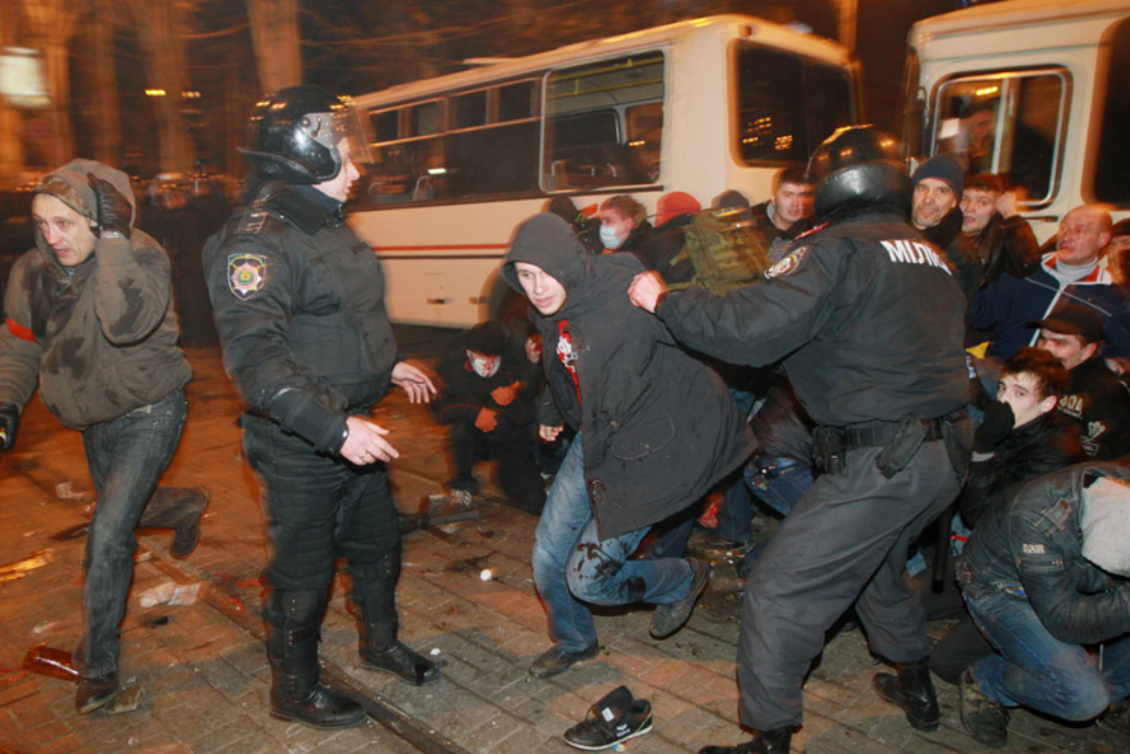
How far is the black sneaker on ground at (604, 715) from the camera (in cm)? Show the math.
Edges: (566, 743), (649, 701)
Physical span ≈ 34.6 cm
Span in the image = √((649 - 566)² + (743 - 701)²) = 93 px
Focal length ≈ 770 px
Distance = focal length × physical span / span in the image = 770 × 34.6 / 93 = 286.5 cm
